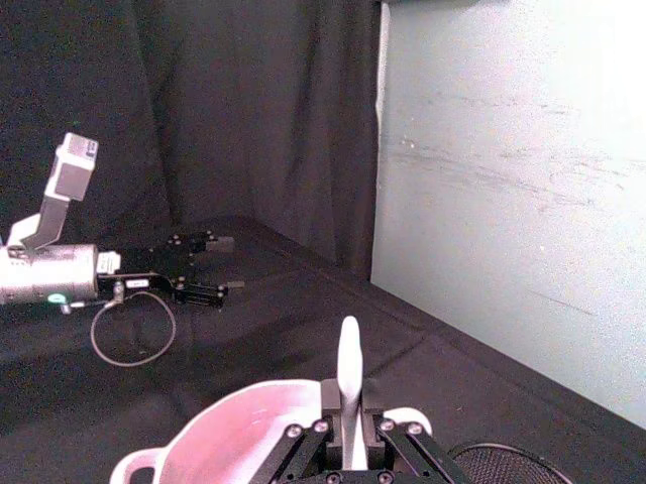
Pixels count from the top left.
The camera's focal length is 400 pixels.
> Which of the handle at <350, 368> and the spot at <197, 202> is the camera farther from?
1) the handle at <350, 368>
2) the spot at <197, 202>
2)
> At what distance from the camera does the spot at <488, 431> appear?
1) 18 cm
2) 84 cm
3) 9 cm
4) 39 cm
4)
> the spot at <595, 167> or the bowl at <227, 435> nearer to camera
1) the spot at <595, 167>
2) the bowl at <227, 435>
2)
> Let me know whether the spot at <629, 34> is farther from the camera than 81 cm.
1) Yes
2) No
2)
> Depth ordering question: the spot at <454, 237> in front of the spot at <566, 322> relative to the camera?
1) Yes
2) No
2)
